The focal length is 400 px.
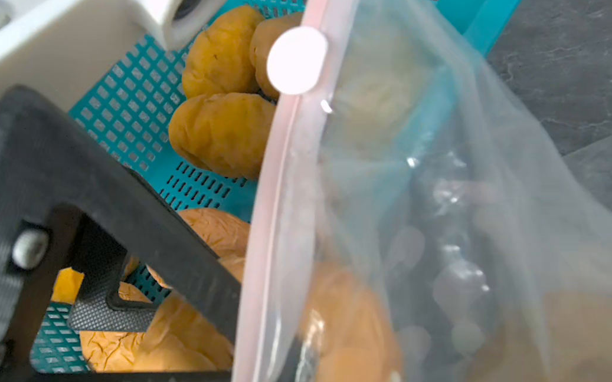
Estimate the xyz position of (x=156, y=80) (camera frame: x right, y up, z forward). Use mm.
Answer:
(-135, 93, 342)

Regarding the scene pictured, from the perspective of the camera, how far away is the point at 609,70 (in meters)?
0.301

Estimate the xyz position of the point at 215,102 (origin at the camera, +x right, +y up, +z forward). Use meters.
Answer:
(-0.068, 0.061, 0.291)

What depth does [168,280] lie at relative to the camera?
79mm

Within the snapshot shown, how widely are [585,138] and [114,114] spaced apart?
0.327 meters

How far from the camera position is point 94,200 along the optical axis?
0.232 ft

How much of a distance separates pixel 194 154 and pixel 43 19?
0.692 feet

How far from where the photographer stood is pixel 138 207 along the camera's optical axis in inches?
2.96

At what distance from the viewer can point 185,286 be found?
0.081m

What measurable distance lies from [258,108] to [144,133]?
0.125 metres

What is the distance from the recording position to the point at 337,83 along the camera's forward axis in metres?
0.104

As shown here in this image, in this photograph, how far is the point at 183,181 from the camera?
352 millimetres

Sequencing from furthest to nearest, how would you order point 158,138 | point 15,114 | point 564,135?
point 158,138 > point 564,135 > point 15,114

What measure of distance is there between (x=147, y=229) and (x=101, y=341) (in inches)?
7.89

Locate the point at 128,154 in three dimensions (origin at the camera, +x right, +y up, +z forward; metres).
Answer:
(-0.163, 0.032, 0.340)

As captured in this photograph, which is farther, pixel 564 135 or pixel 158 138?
pixel 158 138

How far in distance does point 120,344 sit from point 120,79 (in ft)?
0.681

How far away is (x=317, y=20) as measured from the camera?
10.5 cm

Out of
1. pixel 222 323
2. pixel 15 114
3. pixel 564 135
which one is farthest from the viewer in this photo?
pixel 564 135

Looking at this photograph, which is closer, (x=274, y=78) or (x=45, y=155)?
(x=45, y=155)

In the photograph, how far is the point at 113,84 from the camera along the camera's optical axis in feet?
1.033

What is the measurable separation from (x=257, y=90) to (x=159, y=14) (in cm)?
24.0

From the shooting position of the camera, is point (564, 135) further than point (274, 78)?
Yes
